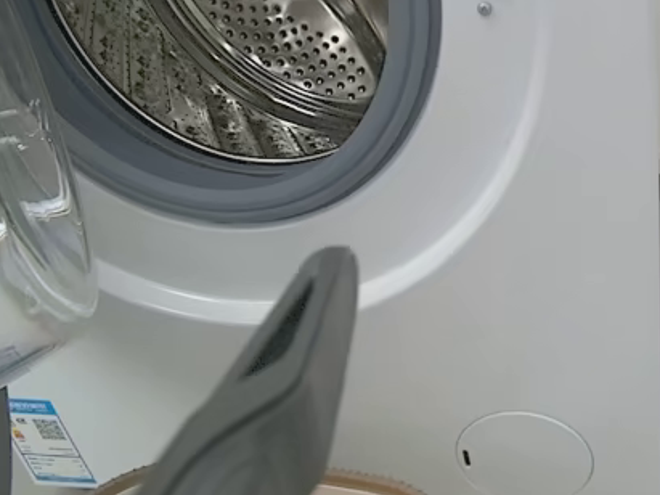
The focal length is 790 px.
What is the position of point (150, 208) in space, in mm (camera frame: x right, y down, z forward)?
(-133, -31, 645)

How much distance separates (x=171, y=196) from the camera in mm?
632

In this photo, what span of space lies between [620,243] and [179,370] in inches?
15.15

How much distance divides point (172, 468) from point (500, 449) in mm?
601

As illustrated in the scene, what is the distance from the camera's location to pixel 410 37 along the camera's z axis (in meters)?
0.497

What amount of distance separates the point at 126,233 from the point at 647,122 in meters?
0.407

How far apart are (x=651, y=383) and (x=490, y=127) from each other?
0.755ft

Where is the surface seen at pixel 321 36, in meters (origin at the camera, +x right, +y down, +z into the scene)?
(-0.009, -0.241, 0.919)

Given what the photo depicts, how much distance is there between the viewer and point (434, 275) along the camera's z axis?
0.567 metres

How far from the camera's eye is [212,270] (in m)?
0.653

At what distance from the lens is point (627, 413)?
23.04 inches

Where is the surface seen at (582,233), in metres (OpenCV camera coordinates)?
(0.166, -0.009, 0.511)

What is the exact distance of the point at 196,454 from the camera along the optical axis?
0.083m

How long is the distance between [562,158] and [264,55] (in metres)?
0.543

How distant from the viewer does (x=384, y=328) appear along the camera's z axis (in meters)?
0.606

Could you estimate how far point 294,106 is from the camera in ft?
3.110

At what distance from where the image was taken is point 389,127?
21.11 inches
